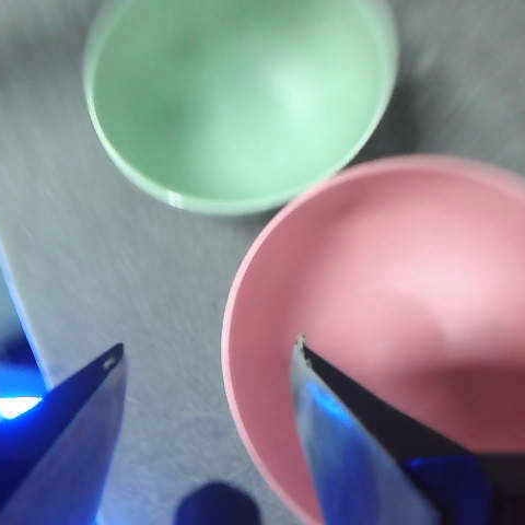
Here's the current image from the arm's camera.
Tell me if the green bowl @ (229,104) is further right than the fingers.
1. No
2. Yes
2
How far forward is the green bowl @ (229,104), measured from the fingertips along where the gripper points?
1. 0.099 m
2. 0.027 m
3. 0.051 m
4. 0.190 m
4
